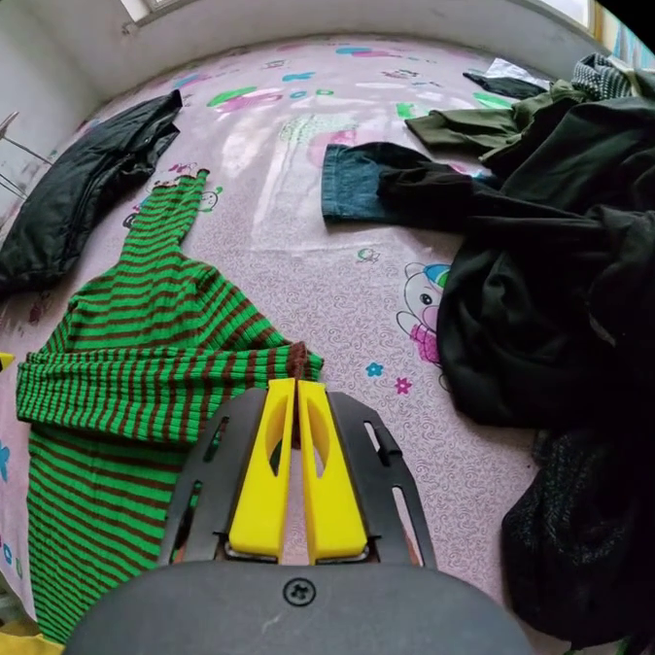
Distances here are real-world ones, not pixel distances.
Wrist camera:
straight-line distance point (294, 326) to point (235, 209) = 197 millimeters
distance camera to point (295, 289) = 274 millimeters
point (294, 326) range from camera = 256 millimeters
